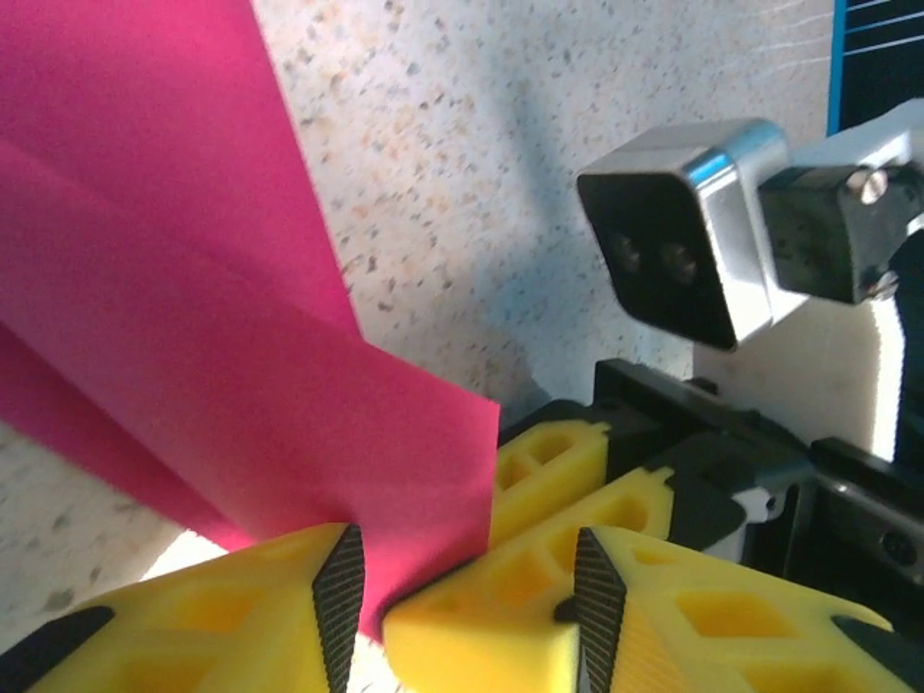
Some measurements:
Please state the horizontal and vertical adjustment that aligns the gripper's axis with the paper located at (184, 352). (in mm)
left 46 mm; up 31 mm
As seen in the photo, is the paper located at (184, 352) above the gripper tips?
yes
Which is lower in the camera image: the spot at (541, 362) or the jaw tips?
the jaw tips
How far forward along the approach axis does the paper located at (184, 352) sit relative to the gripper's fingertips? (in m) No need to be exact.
approx. 0.01 m
